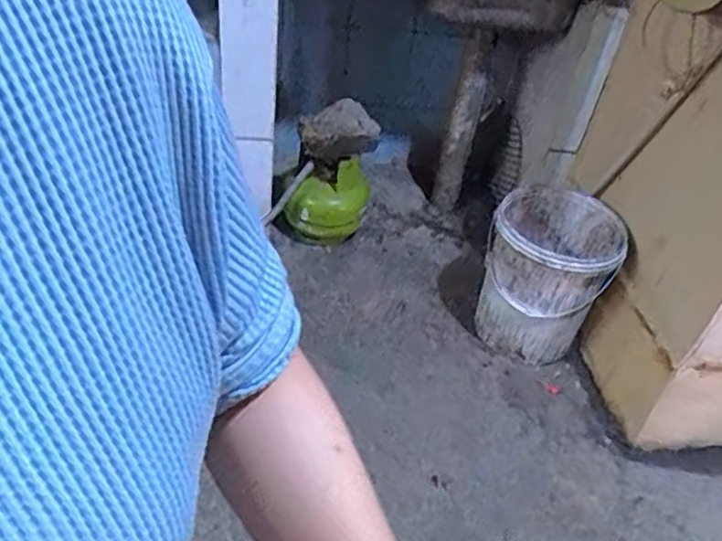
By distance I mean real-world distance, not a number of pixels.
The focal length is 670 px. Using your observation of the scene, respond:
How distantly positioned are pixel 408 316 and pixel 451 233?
400 millimetres

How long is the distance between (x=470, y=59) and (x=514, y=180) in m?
0.419

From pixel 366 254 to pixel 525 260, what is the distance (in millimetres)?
636

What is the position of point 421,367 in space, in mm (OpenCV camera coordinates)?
(159, 254, 1751)

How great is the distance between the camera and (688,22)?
4.915 ft

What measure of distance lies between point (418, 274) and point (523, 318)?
43.2 centimetres

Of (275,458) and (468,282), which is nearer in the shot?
(275,458)

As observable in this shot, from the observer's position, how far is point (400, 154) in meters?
2.342

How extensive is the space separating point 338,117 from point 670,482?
4.127 feet

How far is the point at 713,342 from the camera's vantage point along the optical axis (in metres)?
1.378

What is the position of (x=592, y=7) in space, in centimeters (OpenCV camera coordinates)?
(60.3, -68.4, 174.6)

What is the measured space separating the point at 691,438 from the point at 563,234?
58.3 centimetres

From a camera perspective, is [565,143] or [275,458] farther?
[565,143]

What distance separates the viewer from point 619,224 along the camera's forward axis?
1.664 metres

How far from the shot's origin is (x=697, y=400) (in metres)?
1.490

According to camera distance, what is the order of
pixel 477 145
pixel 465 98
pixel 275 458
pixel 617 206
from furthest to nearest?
1. pixel 477 145
2. pixel 465 98
3. pixel 617 206
4. pixel 275 458

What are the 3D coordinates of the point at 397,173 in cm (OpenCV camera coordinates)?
(12.5, -33.7, 232.5)

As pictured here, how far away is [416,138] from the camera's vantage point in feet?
8.114

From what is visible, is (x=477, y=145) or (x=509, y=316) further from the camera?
(x=477, y=145)

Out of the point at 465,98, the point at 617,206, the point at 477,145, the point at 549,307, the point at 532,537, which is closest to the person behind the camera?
the point at 532,537

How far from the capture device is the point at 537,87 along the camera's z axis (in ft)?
6.475

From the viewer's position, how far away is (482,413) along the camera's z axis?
161.0 cm

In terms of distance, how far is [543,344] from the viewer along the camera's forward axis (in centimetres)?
171.8
